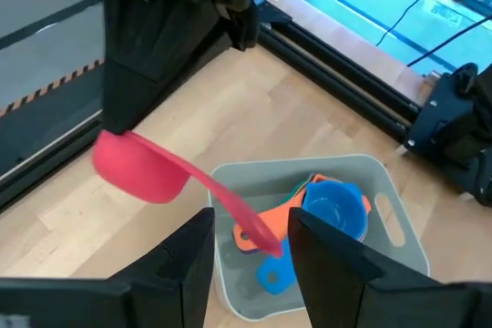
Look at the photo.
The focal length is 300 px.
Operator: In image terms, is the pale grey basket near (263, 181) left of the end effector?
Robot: nope
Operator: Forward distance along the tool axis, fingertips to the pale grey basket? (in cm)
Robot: 21 cm
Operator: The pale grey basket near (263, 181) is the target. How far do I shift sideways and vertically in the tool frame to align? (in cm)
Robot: 3 cm to the right, then 7 cm down
